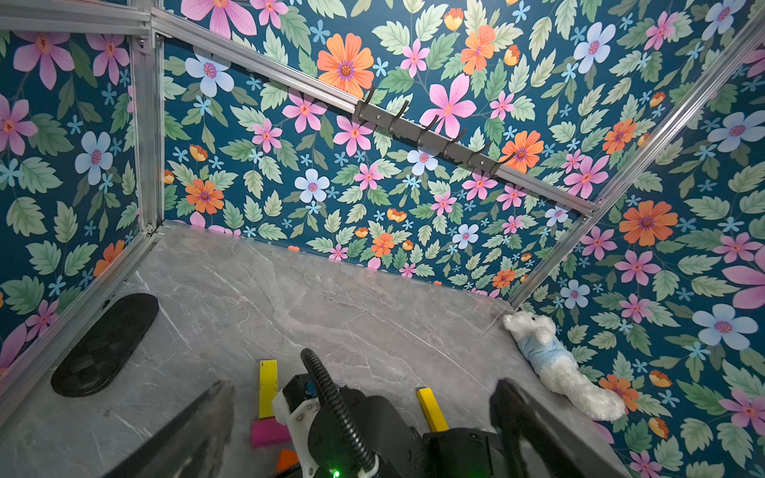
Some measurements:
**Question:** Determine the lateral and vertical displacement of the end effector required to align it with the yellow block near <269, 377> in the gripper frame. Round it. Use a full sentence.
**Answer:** The sideways and vertical offset from the gripper's axis to the yellow block near <269, 377> is 17 cm to the left and 31 cm down.

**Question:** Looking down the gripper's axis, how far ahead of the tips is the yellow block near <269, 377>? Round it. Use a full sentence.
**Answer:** Along where the gripper points, the separation between its tips and the yellow block near <269, 377> is 24 cm.

